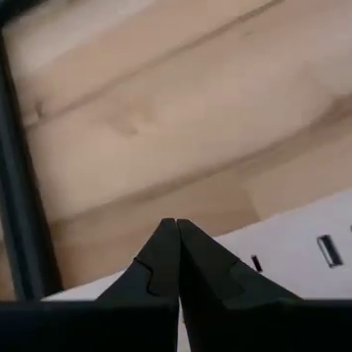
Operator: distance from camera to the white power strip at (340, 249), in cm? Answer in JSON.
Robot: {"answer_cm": 15.4}
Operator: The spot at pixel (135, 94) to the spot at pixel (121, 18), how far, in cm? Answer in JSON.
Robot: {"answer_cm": 5.8}
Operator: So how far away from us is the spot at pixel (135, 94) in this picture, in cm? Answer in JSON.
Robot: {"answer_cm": 19.2}
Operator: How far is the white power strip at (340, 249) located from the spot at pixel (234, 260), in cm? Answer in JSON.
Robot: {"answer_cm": 10.3}
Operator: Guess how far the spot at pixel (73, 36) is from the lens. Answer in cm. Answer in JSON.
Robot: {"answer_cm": 21.0}
